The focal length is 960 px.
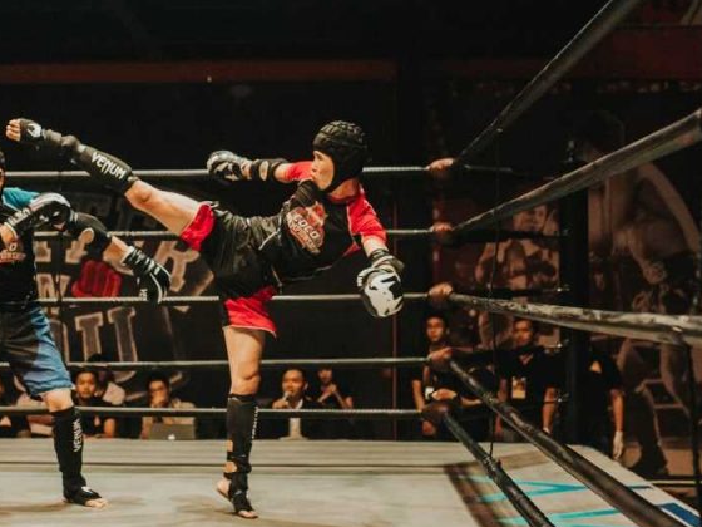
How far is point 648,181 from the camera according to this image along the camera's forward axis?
25.7 feet

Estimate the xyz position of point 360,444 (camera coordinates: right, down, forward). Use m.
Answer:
(0.04, 0.77, 4.10)

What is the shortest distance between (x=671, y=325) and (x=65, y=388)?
2.33 meters

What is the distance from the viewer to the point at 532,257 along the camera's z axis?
25.3 feet

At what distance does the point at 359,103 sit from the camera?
740cm

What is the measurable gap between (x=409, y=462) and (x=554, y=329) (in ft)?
13.3

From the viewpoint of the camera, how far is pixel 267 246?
3093 mm

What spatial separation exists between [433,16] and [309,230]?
14.4 ft

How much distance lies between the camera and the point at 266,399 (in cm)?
722

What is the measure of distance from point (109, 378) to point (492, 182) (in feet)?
10.7

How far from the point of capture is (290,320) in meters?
7.48

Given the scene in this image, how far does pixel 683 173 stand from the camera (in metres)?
7.89

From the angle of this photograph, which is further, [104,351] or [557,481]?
[104,351]

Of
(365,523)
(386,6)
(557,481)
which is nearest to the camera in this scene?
(365,523)

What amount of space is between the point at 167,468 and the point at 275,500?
2.11 ft

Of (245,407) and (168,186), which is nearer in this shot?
(245,407)

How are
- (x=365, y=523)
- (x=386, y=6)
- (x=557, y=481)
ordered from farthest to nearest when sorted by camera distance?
(x=386, y=6) → (x=557, y=481) → (x=365, y=523)

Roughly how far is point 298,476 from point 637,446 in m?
4.94

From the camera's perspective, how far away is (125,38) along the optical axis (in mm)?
7280

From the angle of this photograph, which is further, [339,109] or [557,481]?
[339,109]

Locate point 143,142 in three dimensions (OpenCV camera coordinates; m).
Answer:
(-1.59, -0.93, 7.26)

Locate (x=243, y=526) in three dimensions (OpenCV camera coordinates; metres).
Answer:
(-0.31, 0.76, 2.74)

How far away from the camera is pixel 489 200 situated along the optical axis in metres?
7.60
